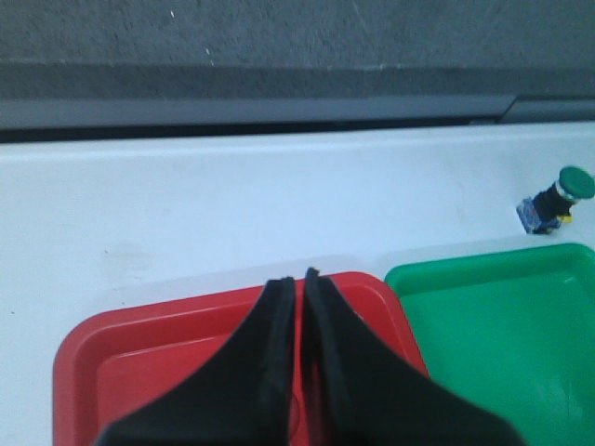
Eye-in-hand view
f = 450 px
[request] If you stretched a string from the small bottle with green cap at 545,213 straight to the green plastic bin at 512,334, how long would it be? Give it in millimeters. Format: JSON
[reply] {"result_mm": 137}
